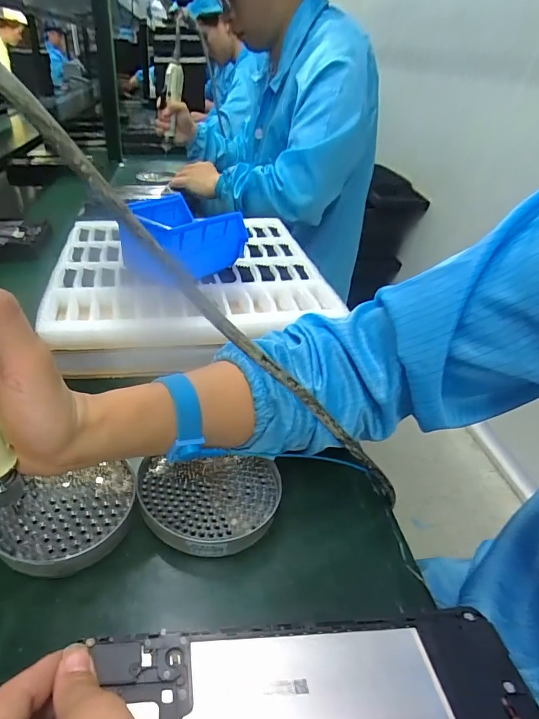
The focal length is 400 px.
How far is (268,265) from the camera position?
0.576m

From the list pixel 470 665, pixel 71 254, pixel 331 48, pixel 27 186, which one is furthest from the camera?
pixel 27 186

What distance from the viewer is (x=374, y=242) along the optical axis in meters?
1.914

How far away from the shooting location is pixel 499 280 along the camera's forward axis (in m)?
0.289

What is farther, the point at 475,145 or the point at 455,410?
the point at 475,145

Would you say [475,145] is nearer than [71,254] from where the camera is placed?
No

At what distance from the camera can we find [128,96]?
7.887 feet

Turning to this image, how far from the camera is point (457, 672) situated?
216 millimetres

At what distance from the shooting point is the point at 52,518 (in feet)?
0.857

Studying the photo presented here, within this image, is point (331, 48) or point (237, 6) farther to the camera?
point (237, 6)

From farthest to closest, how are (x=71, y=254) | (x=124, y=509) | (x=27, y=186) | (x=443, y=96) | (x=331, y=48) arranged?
(x=443, y=96) > (x=27, y=186) > (x=331, y=48) > (x=71, y=254) > (x=124, y=509)

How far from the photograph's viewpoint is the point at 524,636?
1.000ft

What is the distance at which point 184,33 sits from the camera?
183.9cm

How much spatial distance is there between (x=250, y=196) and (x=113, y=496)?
71.3 cm

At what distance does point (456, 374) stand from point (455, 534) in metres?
1.098

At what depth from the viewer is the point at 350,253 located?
3.750ft

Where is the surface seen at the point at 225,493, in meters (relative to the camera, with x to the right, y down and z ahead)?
(-0.039, 0.113, 0.310)

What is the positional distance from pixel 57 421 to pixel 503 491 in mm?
1378

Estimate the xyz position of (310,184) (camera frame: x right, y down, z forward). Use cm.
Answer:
(5.4, -29.5, 80.7)

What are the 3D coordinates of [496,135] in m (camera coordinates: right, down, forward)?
(0.763, -0.759, 1.788)

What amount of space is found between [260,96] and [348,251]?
0.402 meters

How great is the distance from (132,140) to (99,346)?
1207 mm

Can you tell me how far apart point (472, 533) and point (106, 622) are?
123.7 centimetres
